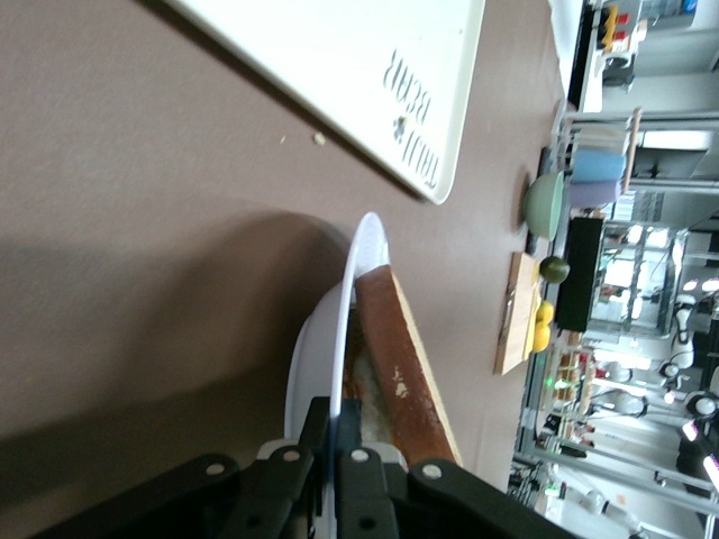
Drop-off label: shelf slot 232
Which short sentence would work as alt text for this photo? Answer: A sideways view of a gripper next to bread on a brown table.
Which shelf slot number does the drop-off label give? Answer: The label gives shelf slot 232.
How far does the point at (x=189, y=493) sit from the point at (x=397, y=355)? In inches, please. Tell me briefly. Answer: Best guess: 3.6 in.
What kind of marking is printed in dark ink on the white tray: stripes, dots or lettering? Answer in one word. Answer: Lettering
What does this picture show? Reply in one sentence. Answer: A black robot gripper holds a thin white object beside a piece of bread on a brown tabletop, with a white tray nearby and robot arms in the background.
